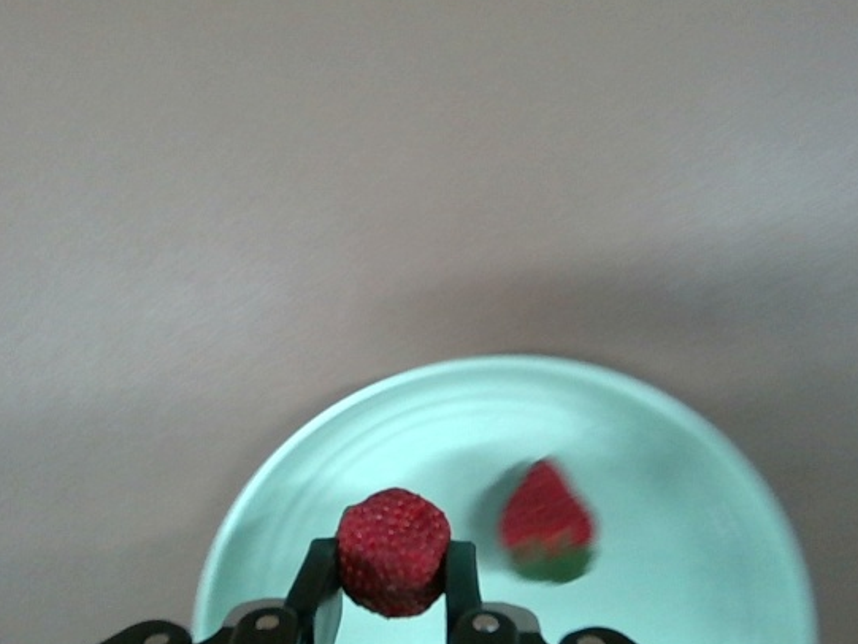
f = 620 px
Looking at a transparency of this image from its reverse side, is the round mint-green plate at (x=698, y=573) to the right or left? left
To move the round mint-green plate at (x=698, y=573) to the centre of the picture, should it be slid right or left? left
